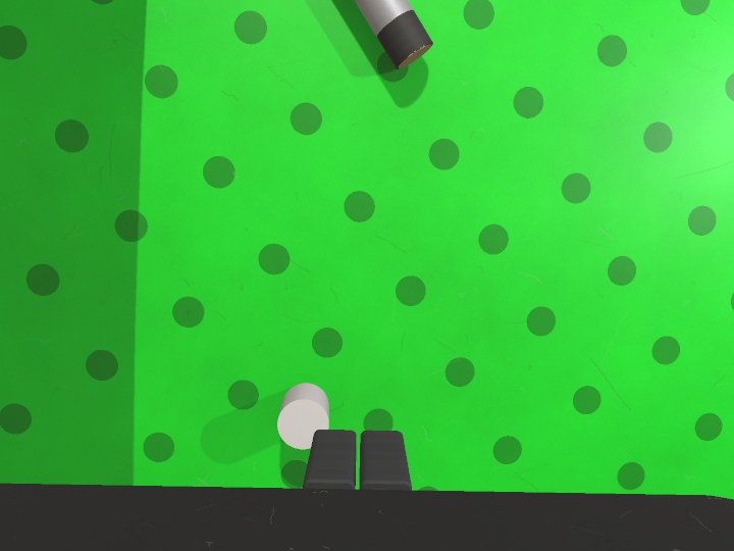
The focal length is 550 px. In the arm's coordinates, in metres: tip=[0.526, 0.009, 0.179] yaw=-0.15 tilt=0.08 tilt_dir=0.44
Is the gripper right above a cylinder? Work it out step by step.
Cylinder: at (303, 414)
Spot straight below the gripper: (343, 353)
Gap right in the picture ≈ -0.016 m
Gap up in the picture ≈ -0.020 m
Picture right, in the arm's axes = (cos(yaw), sin(yaw)) = (cos(-0.15), sin(-0.15)) = (0.989, -0.149)
Picture up, in the arm's axes = (-sin(yaw), cos(yaw)) = (0.149, 0.989)
Move = gap right × picture right + gap up × picture up = -0.016 × (0.989, -0.149) + (-0.020) × (0.149, 0.989) = (-0.019, -0.017) m
New position = tip + move = (0.526, 0.009) + (-0.019, -0.017) = (0.507, -0.008) m
Distance to move = √((-0.019)² + (-0.017)²) = 0.025 m
Lined up (within 0.02 m)? 0.025 ≥ 0.02, so no
